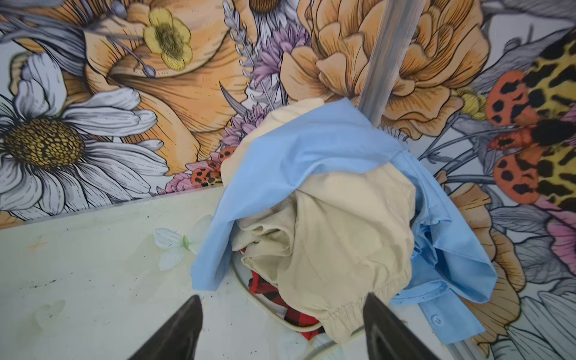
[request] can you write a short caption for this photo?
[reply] a heap of crumpled fabric sits on a pale surface in front of a boldly illustrated floral backdrop.
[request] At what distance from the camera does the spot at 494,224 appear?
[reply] 0.260 metres.
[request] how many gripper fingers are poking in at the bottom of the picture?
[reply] there are two gripper fingers at the bottom.
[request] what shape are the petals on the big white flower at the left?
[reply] they're long and narrow with rounded tips.
